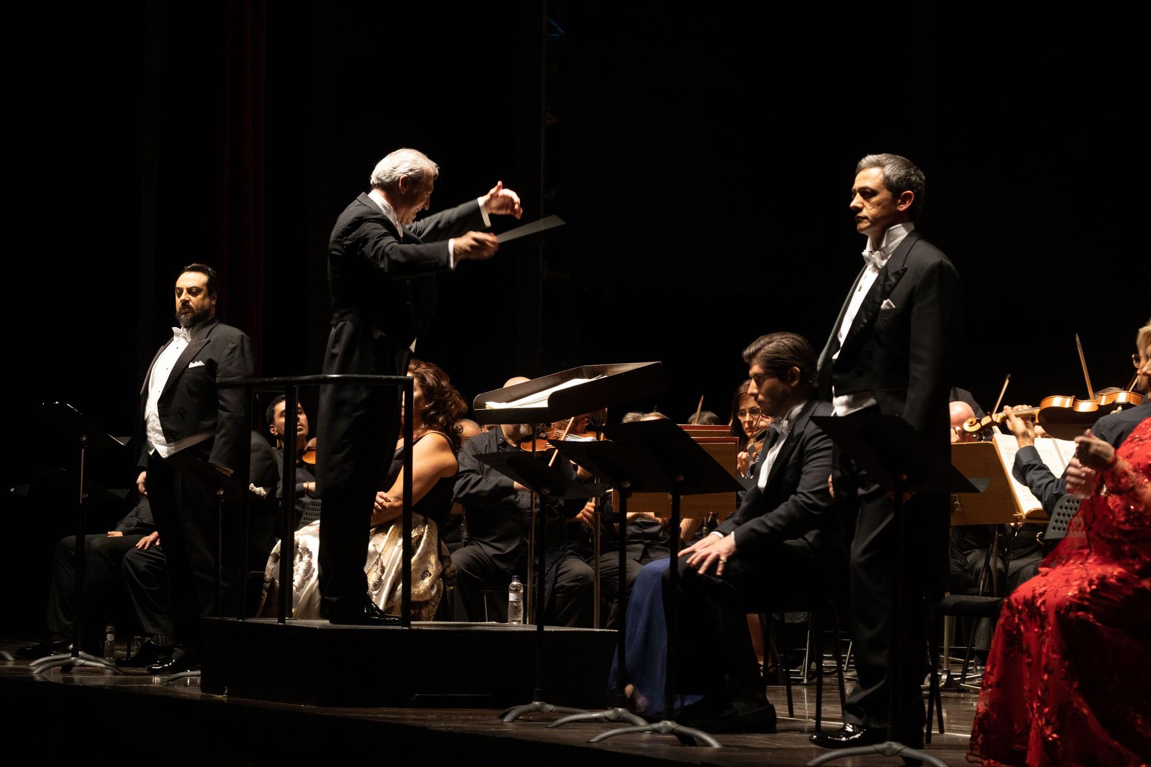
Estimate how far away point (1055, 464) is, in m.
9.195
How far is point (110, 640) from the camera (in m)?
11.672
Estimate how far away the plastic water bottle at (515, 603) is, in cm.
1114.1
